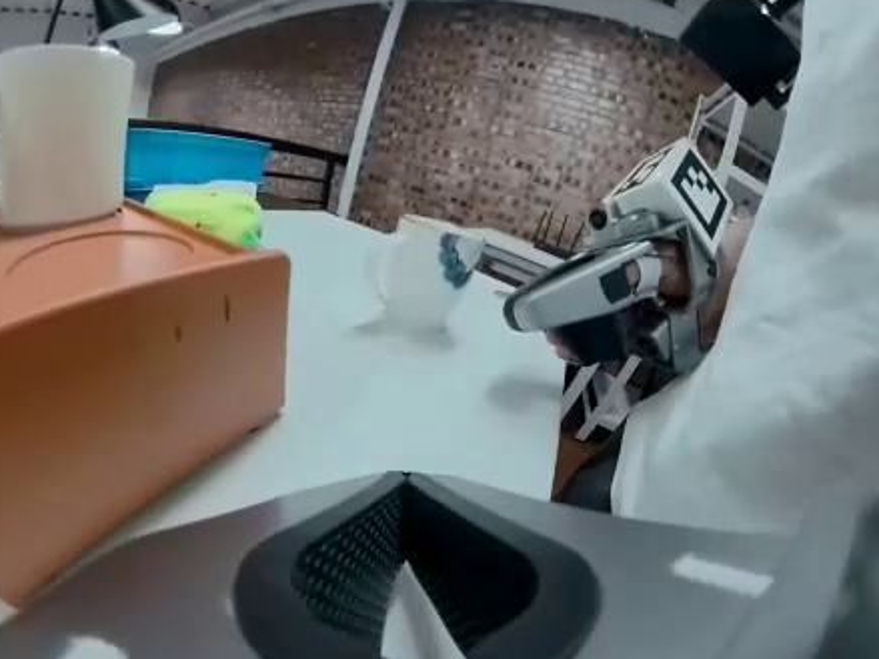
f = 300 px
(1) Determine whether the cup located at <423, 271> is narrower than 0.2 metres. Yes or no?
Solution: yes
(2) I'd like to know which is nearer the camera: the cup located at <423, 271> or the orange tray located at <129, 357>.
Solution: the orange tray
